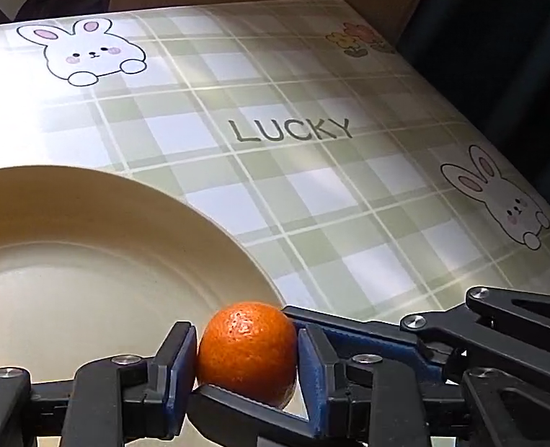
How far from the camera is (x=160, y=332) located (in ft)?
0.727

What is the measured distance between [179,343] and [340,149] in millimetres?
241

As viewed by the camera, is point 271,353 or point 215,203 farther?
point 215,203

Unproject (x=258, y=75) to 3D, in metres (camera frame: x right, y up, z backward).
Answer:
(-0.011, 0.106, -0.378)

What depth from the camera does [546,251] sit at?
360mm

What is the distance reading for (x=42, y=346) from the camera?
0.650 feet

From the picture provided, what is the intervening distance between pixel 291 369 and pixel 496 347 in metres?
0.060

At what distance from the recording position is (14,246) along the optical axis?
21.9 cm

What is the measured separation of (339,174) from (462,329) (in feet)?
0.621

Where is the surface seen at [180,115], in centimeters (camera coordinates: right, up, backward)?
(-5.7, 6.5, -32.0)

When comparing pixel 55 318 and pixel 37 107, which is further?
pixel 37 107

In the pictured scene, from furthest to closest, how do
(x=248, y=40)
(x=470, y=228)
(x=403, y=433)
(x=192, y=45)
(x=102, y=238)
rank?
1. (x=248, y=40)
2. (x=192, y=45)
3. (x=470, y=228)
4. (x=102, y=238)
5. (x=403, y=433)

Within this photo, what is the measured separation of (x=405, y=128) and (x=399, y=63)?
104mm

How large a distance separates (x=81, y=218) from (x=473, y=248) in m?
0.238

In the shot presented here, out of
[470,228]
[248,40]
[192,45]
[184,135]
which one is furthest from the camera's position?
[248,40]

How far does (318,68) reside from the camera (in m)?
0.410

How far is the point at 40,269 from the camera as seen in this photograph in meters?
0.219

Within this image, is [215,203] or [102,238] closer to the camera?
[102,238]

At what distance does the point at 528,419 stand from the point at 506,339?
67 millimetres

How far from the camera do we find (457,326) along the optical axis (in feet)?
0.517

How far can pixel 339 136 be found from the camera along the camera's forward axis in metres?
0.359

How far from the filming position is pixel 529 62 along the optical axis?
460 mm

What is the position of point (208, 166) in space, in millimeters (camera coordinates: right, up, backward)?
(-37, 32, -300)
